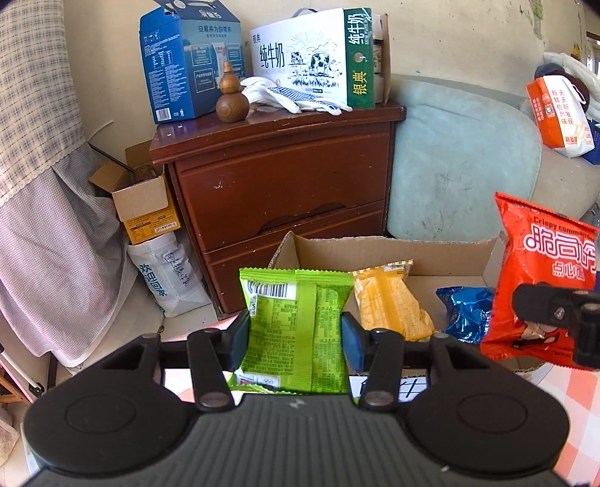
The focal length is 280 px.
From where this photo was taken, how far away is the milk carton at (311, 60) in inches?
17.9 inches.
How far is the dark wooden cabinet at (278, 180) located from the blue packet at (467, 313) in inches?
14.7 inches.
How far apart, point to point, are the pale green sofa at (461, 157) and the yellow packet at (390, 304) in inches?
12.6 inches.
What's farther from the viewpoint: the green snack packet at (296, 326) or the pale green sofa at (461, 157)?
The pale green sofa.
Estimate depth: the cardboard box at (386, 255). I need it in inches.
13.6 inches.
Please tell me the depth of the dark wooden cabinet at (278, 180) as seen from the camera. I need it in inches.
19.1 inches.
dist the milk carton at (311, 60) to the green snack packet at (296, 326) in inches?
20.5 inches.
